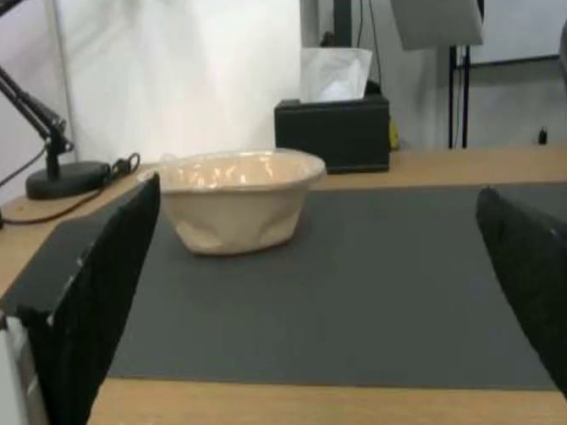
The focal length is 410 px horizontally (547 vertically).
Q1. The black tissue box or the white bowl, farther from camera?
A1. The black tissue box.

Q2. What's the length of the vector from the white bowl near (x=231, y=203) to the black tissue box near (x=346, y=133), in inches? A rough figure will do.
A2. Roughly 13 inches.

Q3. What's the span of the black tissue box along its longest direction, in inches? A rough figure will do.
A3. Roughly 8 inches.

